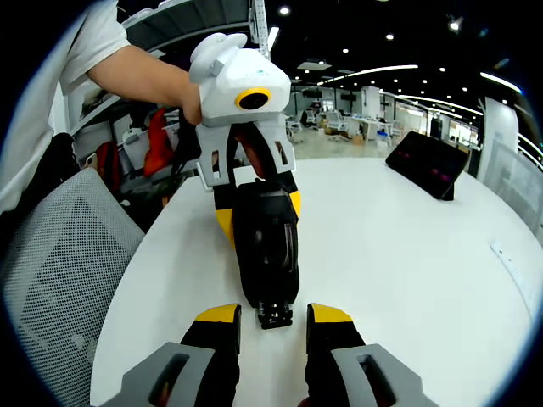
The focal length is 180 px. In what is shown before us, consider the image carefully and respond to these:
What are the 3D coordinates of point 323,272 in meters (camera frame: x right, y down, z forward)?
(0.050, 0.056, 0.169)

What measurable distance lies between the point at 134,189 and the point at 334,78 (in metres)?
5.892

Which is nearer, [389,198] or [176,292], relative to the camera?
[176,292]

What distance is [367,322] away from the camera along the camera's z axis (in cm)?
11.7

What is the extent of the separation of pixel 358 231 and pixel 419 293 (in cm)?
11.5

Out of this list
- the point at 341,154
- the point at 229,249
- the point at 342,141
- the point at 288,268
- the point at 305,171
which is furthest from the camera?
the point at 342,141

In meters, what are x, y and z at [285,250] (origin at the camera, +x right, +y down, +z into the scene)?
(0.008, 0.023, 0.117)

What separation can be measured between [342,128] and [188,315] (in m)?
4.921

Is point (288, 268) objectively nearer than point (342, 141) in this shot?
Yes

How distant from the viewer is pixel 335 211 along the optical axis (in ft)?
0.845

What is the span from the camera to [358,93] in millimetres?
4156

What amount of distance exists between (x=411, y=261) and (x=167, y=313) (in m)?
0.267

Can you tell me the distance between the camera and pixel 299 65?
3840 mm

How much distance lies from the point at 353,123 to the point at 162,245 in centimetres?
486.1

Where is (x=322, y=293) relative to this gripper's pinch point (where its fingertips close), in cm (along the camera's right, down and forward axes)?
(4.0, 0.9, 2.3)

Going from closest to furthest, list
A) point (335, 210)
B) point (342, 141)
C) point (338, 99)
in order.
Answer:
1. point (335, 210)
2. point (342, 141)
3. point (338, 99)

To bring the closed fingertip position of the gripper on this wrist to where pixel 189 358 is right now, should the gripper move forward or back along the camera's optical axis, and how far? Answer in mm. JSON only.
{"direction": "back", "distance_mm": 81}

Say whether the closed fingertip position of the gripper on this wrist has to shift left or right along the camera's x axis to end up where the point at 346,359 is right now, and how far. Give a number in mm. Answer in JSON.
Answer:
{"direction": "right", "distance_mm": 22}

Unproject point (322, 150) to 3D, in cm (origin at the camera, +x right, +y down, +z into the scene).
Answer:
(94.6, -127.1, 322.7)

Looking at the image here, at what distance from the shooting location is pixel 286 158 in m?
0.187

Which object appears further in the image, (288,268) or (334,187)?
(334,187)

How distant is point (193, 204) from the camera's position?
317mm

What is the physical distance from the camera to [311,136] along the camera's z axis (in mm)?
4251

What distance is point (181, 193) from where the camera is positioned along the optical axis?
36.8cm

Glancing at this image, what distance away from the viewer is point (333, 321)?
0.082 metres

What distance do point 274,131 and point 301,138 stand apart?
4.363 metres

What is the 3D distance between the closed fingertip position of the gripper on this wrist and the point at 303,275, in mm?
50
